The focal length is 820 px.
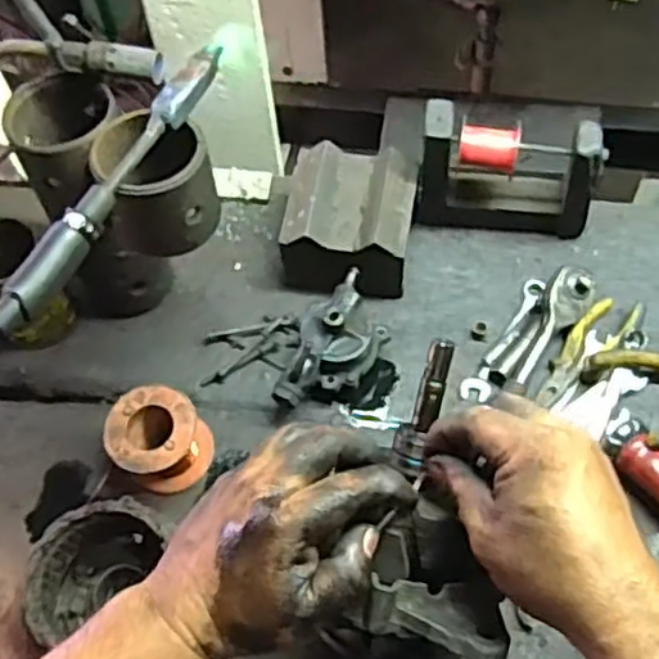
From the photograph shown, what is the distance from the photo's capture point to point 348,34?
2.499 meters

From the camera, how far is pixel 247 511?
43.3 centimetres

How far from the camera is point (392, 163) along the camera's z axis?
804mm

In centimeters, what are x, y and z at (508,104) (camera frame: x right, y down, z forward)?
(26.8, -33.6, 124.7)

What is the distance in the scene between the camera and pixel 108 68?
67.6 centimetres

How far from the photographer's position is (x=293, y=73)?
4.394ft

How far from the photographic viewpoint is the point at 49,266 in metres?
0.574

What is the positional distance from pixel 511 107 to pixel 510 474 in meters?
0.946

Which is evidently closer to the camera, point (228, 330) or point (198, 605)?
point (198, 605)

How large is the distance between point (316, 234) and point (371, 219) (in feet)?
0.179

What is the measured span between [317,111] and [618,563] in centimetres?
112.6

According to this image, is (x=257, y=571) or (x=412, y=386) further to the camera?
(x=412, y=386)

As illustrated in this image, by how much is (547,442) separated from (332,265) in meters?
0.423

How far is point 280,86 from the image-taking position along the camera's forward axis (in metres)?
1.368

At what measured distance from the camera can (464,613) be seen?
444mm

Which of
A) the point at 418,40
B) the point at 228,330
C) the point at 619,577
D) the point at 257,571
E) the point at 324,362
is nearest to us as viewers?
the point at 619,577

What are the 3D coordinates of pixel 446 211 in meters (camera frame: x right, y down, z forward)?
(0.121, -0.121, 0.851)

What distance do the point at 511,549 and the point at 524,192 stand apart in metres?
0.525

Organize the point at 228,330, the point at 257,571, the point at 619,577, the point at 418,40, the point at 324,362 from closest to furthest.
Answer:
the point at 619,577
the point at 257,571
the point at 324,362
the point at 228,330
the point at 418,40

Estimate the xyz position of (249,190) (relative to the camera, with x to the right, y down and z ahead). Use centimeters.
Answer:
(-8.7, -15.1, 90.5)

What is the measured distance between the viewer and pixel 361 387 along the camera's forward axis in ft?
2.535

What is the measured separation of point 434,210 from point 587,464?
19.38 inches
